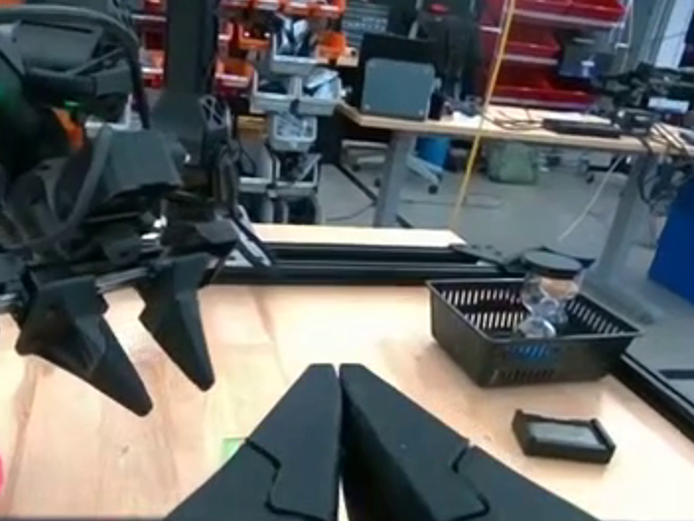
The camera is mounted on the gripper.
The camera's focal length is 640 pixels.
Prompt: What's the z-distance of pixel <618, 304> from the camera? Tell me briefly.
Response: Measured from the camera, pixel <618, 304> is 3.079 m away.

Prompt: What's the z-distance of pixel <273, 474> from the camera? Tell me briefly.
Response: Measured from the camera, pixel <273, 474> is 0.065 m away.

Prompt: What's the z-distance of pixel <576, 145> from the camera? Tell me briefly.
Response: Measured from the camera, pixel <576, 145> is 2.548 m away.

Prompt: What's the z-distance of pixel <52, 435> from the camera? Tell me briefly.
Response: Measured from the camera, pixel <52, 435> is 0.394 m away.

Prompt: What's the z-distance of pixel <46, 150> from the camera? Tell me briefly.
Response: Measured from the camera, pixel <46, 150> is 0.353 m away.

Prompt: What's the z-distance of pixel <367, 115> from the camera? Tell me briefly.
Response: Measured from the camera, pixel <367, 115> is 2.276 m away.

